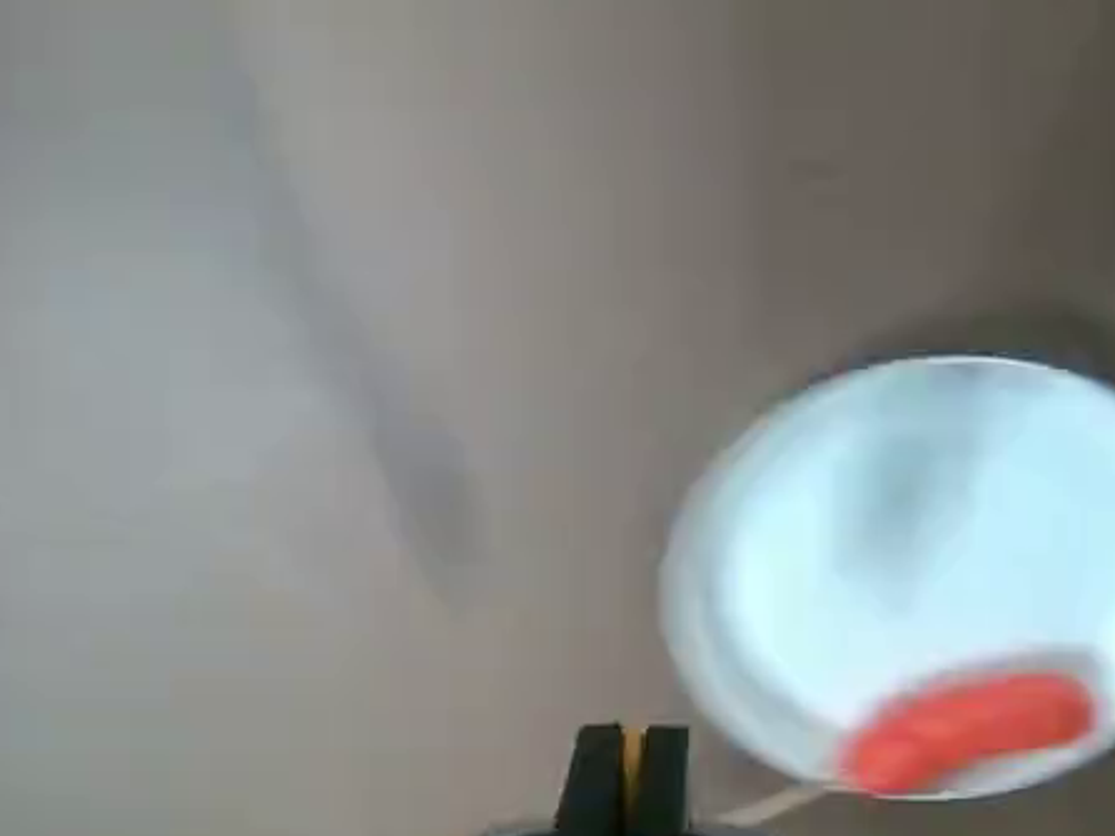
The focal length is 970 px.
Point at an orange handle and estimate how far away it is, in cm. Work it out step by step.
Pixel: (964, 722)
Edge pixels: (842, 764), (1087, 688)
Size in pixels = √((1087 - 842)² + (764 - 688)²) = 257 px
True size ≈ 9.6 cm
Depth = focal length × true size / size in pixels = 970 × 9.6 / 257 = 36.2 cm
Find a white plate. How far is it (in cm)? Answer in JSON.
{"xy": [929, 517], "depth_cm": 33.8}
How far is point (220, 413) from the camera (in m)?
0.34
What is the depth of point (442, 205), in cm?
30.2
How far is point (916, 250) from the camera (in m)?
0.30
